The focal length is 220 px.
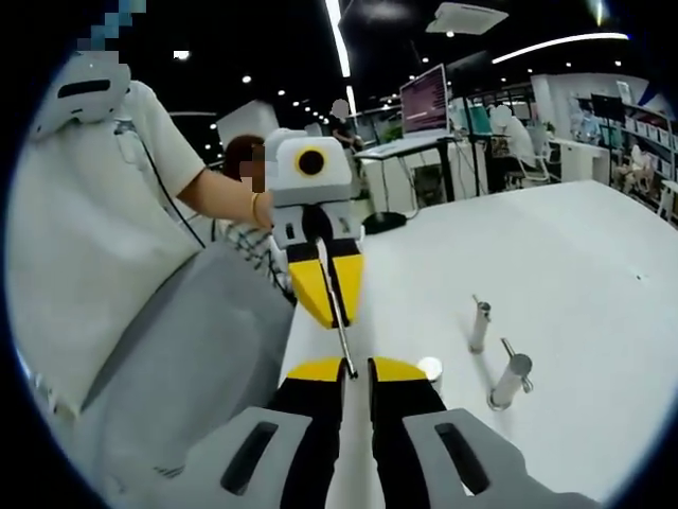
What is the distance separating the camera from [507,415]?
123 mm

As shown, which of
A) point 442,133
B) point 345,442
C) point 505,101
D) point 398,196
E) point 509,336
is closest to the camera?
point 345,442

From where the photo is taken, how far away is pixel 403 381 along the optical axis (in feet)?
0.27

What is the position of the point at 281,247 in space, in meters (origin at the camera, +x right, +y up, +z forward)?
(-0.051, 0.009, 0.163)

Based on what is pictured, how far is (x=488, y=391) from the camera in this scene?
6.01 inches

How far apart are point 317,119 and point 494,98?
454.6 cm

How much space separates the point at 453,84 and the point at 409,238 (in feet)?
5.90

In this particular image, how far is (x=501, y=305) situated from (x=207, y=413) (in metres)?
0.37

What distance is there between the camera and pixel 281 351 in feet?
0.98

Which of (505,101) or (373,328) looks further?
(505,101)

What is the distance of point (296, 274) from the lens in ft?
0.45

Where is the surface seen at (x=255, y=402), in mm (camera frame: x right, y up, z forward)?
(-117, -180, 223)

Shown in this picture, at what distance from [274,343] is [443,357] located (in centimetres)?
22.7

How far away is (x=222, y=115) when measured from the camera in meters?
3.43

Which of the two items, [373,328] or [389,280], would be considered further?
[389,280]

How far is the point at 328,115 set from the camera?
4.62 metres

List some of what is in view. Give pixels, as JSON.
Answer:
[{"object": "thin wire cotter pin", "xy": [336, 309]}]

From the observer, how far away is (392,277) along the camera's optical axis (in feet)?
1.16
